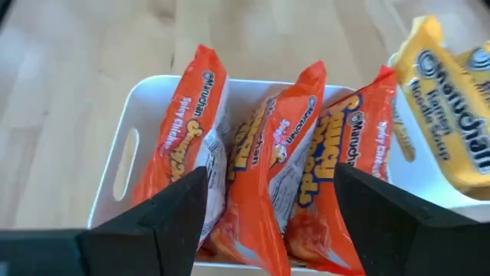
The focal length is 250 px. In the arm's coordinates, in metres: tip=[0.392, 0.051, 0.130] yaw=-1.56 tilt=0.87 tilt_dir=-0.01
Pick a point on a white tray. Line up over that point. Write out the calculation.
White tray: pixel (150, 95)
Where the gripper would land: (262, 204)
Gap right in the image: about -0.089 m
Gap up in the image: about 0.097 m
Image right, in the arm's axes = (cos(yaw), sin(yaw)) = (cos(-1.56), sin(-1.56)) = (0.011, -1.000)
Image up, in the arm's axes = (-sin(yaw), cos(yaw)) = (1.000, 0.011)
Move = gap right * image right + gap up * image up = -0.089 * (0.011, -1.000) + 0.097 * (1.000, 0.011) = (0.096, 0.090) m
Goal = tip + move = (0.392, 0.051) + (0.096, 0.090) = (0.488, 0.141) m
Distance to move = sqrt(0.096^2 + 0.090^2) = 0.132 m
Lined up to begin with (within 0.02 m)? 0.132 >= 0.02, so no
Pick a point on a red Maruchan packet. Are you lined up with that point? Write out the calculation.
Red Maruchan packet: pixel (272, 137)
Where the gripper would land: (262, 204)
Gap right in the image: about 0.007 m
Gap up in the image: about 0.041 m
Image right, in the arm's axes = (cos(yaw), sin(yaw)) = (cos(-1.56), sin(-1.56)) = (0.011, -1.000)
Image up, in the arm's axes = (-sin(yaw), cos(yaw)) = (1.000, 0.011)
Move = gap right * image right + gap up * image up = 0.007 * (0.011, -1.000) + 0.041 * (1.000, 0.011) = (0.041, -0.007) m
Goal = tip + move = (0.392, 0.051) + (0.041, -0.007) = (0.433, 0.044) m
Distance to move = sqrt(0.041^2 + (-0.007)^2) = 0.042 m
Lined up (within 0.02 m)? 0.042 >= 0.02, so no
